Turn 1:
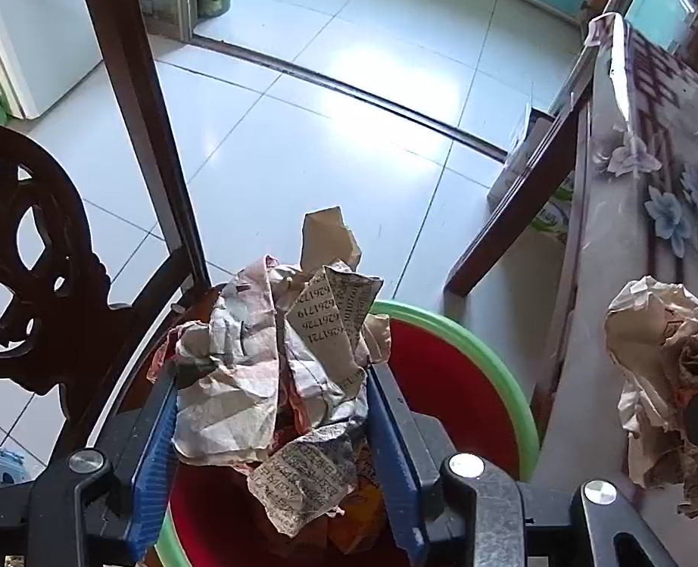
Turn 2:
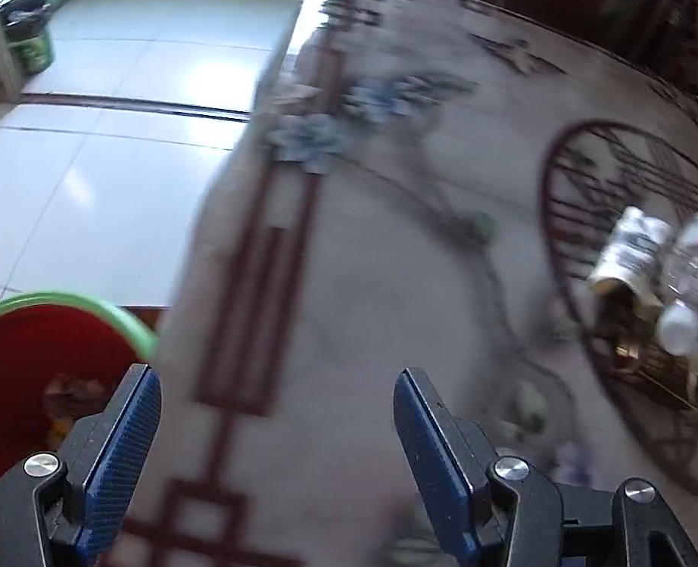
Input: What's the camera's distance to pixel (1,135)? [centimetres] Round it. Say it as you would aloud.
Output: One hundred twenty centimetres
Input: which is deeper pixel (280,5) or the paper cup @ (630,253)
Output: Pixel (280,5)
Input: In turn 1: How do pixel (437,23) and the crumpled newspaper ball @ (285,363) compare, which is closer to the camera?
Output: The crumpled newspaper ball @ (285,363)
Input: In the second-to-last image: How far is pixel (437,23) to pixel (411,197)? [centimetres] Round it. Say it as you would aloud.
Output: One hundred centimetres
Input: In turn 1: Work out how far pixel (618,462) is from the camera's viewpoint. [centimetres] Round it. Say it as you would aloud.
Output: Twenty-two centimetres
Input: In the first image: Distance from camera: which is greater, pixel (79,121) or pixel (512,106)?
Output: Pixel (512,106)
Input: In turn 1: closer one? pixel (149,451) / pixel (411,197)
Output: Pixel (149,451)
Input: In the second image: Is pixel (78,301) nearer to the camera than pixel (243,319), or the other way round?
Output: Pixel (243,319)
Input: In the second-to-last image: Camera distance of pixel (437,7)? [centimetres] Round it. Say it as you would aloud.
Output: One hundred eighty-one centimetres
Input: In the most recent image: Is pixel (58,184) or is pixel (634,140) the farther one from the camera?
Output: Pixel (58,184)
